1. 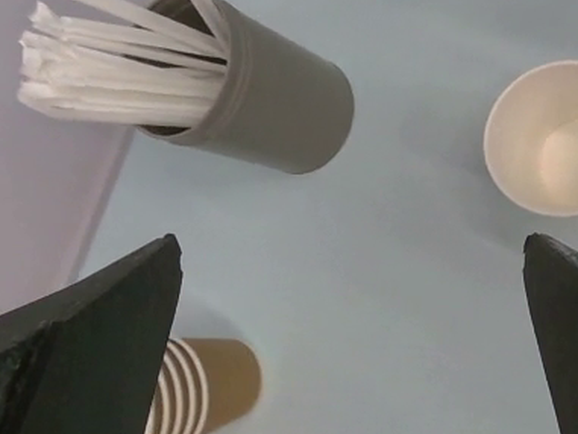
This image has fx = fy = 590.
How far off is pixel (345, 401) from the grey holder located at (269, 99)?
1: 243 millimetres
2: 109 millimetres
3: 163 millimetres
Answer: 1: 243 millimetres
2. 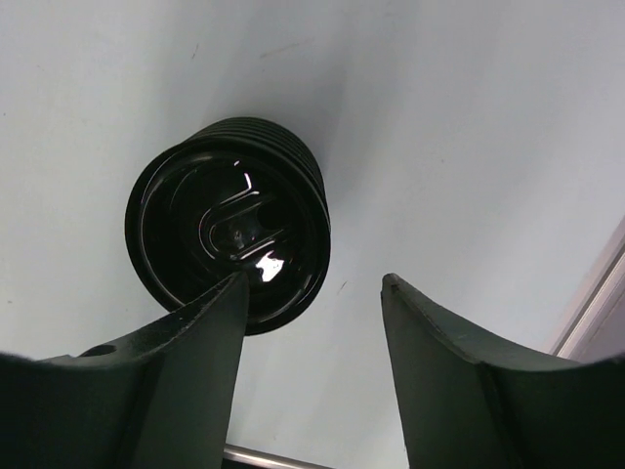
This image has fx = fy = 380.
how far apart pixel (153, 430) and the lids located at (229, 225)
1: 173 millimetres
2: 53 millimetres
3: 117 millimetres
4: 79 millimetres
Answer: 3: 117 millimetres
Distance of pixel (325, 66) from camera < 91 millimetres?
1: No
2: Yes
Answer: 1: No
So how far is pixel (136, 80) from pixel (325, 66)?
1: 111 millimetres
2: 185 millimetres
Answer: 1: 111 millimetres
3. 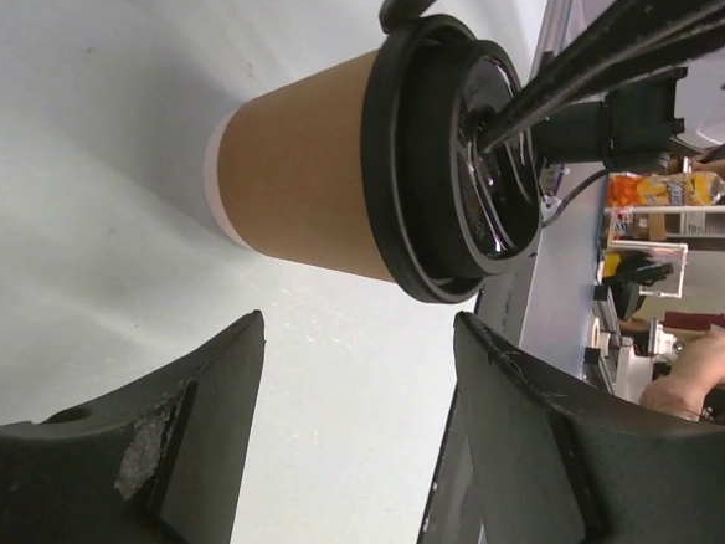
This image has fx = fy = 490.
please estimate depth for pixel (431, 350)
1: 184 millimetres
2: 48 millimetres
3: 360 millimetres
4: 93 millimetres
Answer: 3: 360 millimetres
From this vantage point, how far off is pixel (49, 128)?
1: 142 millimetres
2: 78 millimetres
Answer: 1: 142 millimetres
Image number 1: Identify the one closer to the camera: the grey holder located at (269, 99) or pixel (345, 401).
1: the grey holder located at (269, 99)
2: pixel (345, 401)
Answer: 1: the grey holder located at (269, 99)
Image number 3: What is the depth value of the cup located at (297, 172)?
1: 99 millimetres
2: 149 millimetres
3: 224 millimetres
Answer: 2: 149 millimetres
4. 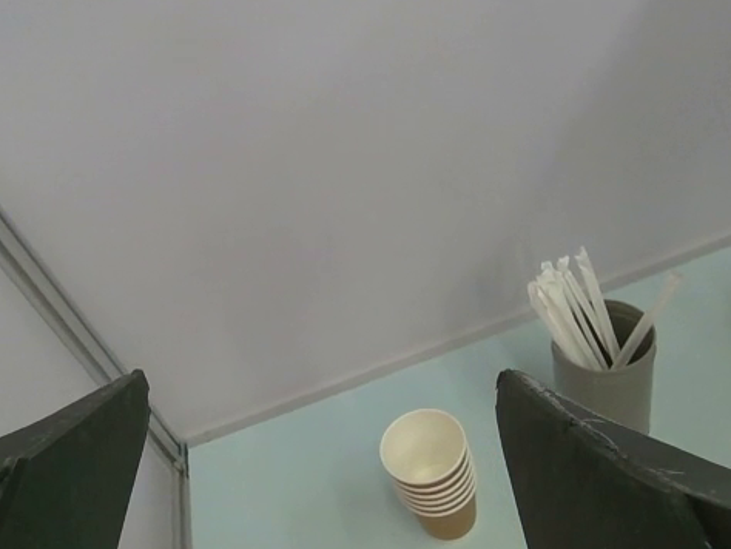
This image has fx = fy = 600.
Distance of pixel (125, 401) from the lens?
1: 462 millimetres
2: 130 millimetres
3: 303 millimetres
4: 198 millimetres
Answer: 2: 130 millimetres
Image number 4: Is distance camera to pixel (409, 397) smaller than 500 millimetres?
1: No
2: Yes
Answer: 1: No
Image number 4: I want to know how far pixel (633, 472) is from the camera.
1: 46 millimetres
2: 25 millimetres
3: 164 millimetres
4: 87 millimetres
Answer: 4: 87 millimetres
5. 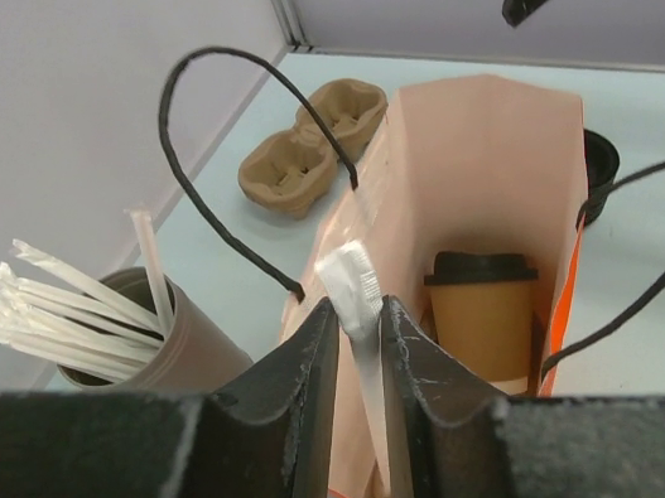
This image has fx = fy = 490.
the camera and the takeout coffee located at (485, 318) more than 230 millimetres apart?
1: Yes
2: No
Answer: 1: Yes
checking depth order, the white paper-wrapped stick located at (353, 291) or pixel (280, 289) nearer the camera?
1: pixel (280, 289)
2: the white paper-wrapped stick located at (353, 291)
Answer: 2: the white paper-wrapped stick located at (353, 291)
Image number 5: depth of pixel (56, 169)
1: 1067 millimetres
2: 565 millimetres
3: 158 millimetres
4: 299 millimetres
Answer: 2: 565 millimetres
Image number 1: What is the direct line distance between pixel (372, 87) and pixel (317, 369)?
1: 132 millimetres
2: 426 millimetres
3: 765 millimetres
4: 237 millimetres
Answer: 4: 237 millimetres
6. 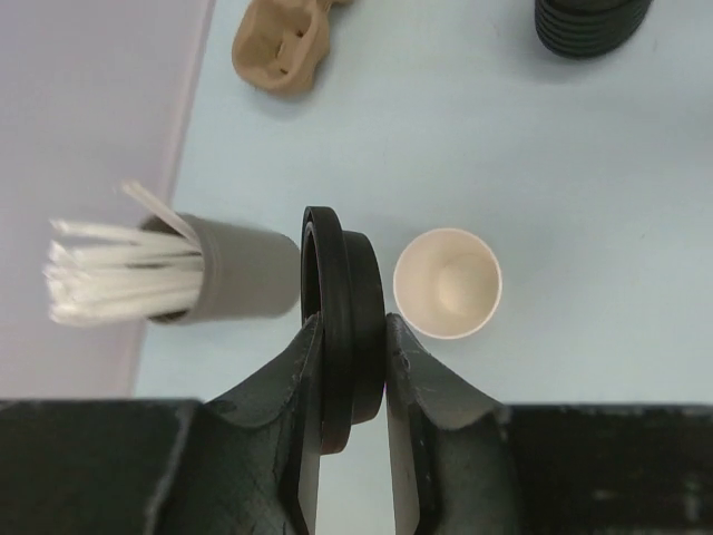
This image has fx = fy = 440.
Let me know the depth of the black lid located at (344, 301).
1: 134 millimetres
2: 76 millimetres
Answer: 1: 134 millimetres
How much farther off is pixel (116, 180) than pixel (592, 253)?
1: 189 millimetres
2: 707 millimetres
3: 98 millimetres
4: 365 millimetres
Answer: 1: 189 millimetres
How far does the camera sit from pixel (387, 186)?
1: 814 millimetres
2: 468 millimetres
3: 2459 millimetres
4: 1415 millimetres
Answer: 2: 468 millimetres
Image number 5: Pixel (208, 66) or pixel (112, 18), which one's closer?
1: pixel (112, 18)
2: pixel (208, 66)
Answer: 1: pixel (112, 18)
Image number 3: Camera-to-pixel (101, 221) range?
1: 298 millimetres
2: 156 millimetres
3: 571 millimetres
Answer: 2: 156 millimetres
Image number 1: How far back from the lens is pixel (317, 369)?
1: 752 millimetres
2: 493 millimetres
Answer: 2: 493 millimetres
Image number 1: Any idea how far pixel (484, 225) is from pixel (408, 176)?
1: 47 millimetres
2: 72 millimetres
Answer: 2: 72 millimetres
